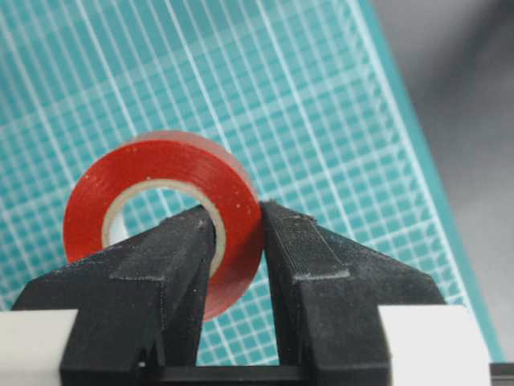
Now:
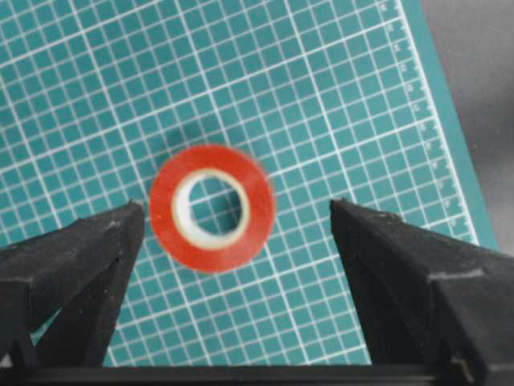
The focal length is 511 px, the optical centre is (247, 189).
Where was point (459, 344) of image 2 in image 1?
on the gripper
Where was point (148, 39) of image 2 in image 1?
[137, 10]
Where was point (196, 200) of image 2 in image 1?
hidden
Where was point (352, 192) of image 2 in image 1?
[312, 130]
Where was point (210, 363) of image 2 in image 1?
hidden
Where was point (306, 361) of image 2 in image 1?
hidden
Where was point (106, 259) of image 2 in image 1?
on the gripper
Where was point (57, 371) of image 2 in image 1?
on the gripper
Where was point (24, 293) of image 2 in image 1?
on the gripper
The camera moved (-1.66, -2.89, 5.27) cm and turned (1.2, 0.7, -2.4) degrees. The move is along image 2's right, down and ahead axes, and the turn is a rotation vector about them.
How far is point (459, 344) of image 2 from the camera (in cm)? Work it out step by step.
Match in image 1: it moves with the camera, so can't triangulate
Estimated depth ≈ 8.2 cm
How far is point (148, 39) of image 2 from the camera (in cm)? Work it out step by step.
Match in image 1: (137, 10)
Lens distortion: small
Without the rotation = (137, 10) rotated by (-1.2, -0.7, 2.4) degrees = (139, 17)
Shift in y = 17 − 39 = -22 px
Pixels from centre = 17 − 189 = -172 px
Depth = (focal length × move down − pixels from centre × move ahead) ÷ shift = (511 × (-2.89) − (-172) × 5.27) ÷ (-22) = (-1476.79 − (-906.44)) ÷ (-22) = -570.35 ÷ (-22) = 25.9 cm
